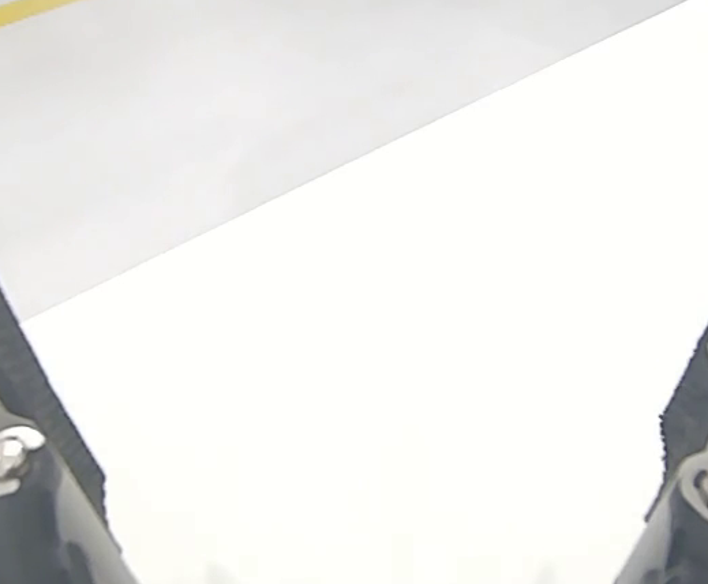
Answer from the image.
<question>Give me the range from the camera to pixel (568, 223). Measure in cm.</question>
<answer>approx. 36.4 centimetres</answer>
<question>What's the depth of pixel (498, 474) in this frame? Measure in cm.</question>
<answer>approx. 27.7 centimetres</answer>
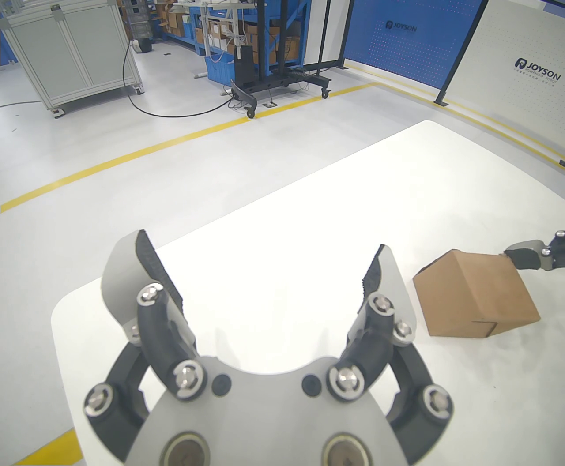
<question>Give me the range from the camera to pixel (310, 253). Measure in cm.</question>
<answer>approx. 32.0 centimetres</answer>
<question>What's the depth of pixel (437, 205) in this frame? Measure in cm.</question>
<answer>approx. 40.4 centimetres</answer>
